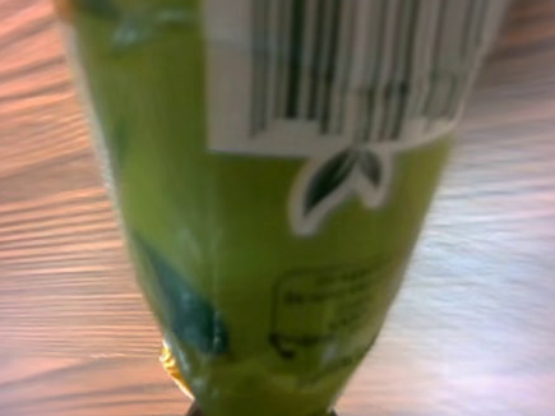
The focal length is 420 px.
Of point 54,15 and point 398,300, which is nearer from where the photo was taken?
point 54,15

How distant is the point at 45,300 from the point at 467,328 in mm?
159

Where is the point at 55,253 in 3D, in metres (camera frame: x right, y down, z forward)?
(-0.083, 0.017, 0.150)

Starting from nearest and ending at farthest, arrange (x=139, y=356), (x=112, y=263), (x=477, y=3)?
(x=477, y=3) < (x=112, y=263) < (x=139, y=356)

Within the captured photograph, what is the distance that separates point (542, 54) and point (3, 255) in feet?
0.608

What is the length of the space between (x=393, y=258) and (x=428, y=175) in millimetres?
25

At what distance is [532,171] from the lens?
9.5 cm

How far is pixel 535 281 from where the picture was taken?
0.109m

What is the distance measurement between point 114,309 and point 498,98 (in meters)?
0.145

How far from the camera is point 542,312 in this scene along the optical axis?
113 mm

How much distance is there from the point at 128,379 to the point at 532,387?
0.157 meters

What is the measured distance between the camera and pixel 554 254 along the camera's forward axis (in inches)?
4.11

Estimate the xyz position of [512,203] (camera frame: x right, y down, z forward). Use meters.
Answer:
(0.056, -0.001, 0.100)

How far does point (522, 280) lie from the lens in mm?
110

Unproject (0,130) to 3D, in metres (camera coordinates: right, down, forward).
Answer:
(-0.088, -0.024, 0.127)

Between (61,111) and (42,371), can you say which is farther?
(42,371)

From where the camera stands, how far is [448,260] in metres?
0.112

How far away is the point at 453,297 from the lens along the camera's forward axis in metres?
0.118

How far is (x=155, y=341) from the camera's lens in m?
0.163

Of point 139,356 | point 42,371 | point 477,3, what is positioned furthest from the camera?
point 42,371

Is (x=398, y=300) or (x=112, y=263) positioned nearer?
(x=398, y=300)

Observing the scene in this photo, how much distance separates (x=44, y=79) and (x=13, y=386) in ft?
0.608

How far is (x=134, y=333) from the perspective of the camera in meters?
0.164
